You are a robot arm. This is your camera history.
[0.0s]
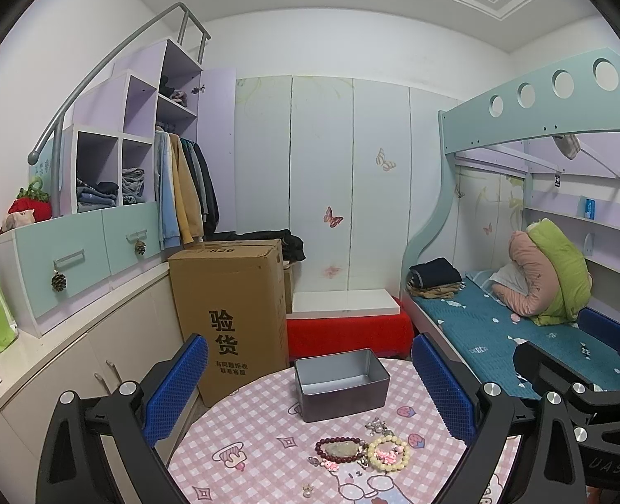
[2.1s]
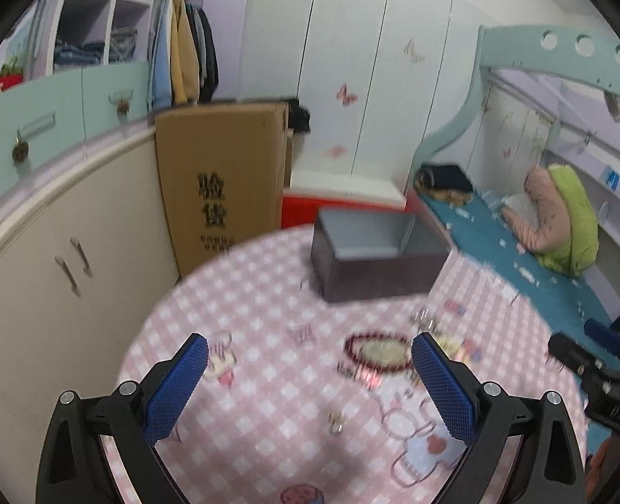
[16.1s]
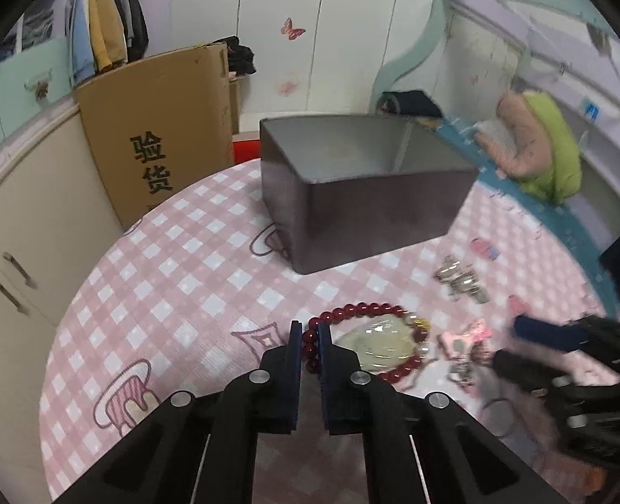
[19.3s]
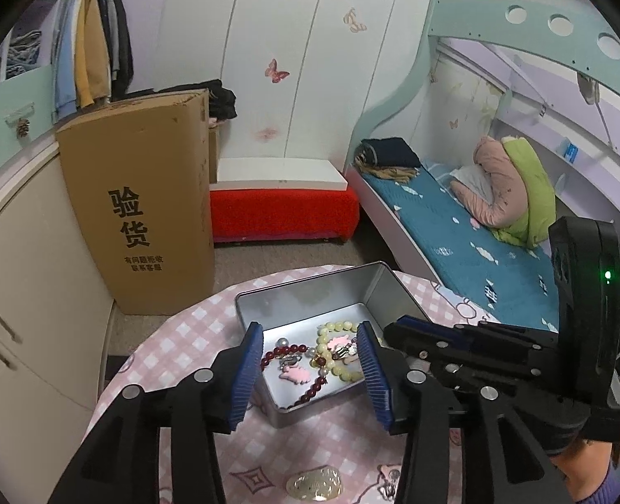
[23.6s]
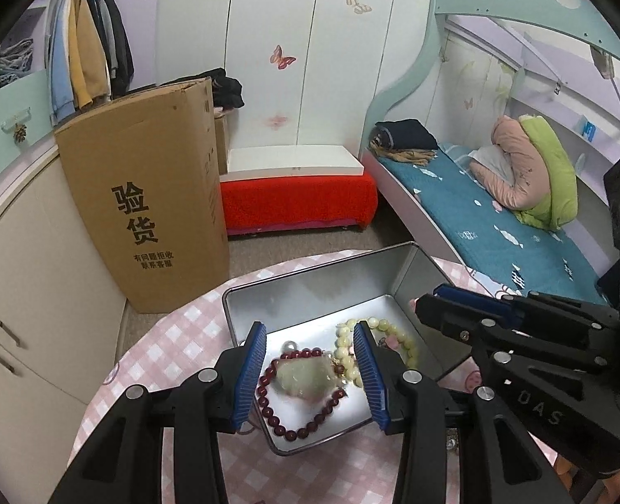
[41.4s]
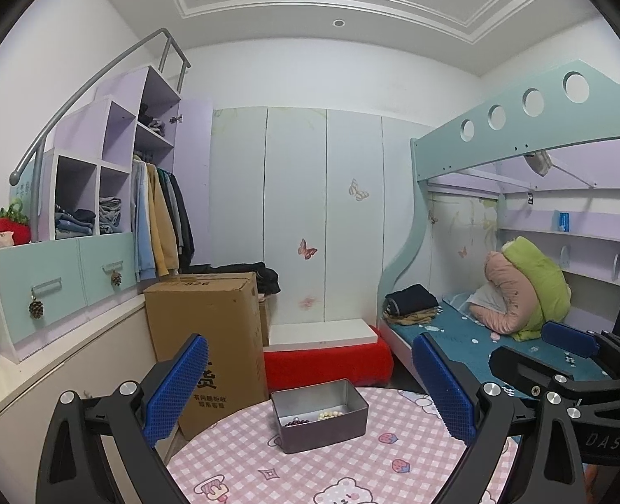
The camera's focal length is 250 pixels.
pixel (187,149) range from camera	1432 millimeters
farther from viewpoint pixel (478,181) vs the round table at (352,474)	Pixel (478,181)
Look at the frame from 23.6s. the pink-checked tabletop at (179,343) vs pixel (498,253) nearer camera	The pink-checked tabletop at (179,343)
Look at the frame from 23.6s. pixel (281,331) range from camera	194 millimeters
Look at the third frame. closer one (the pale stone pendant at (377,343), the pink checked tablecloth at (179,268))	The pale stone pendant
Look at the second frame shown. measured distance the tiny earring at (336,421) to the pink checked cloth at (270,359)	83 millimeters
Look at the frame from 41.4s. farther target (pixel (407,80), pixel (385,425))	Pixel (407,80)
